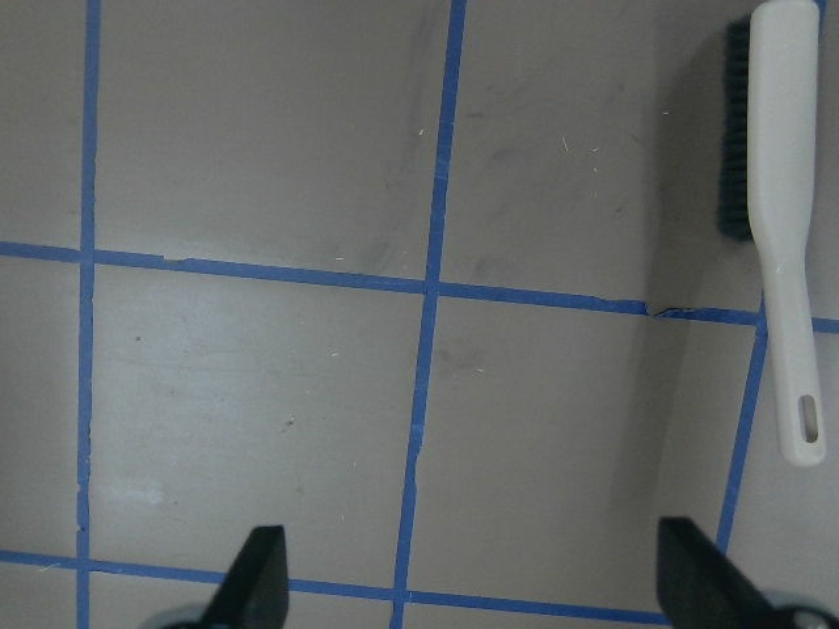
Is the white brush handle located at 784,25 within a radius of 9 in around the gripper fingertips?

no

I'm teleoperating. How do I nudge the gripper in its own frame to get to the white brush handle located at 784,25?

7.9 in to the right, 8.2 in up and 8.3 in forward

